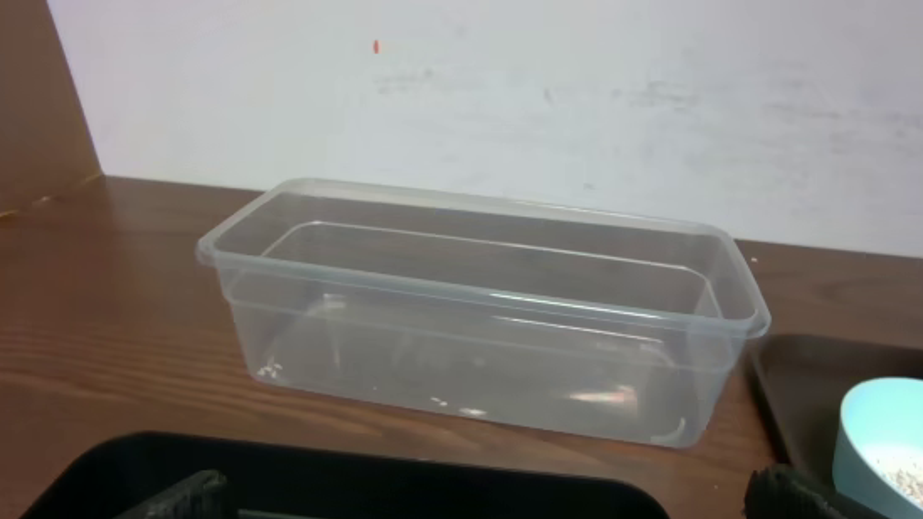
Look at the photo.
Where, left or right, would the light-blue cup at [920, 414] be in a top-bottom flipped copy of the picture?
right
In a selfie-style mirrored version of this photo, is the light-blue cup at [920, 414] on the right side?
no
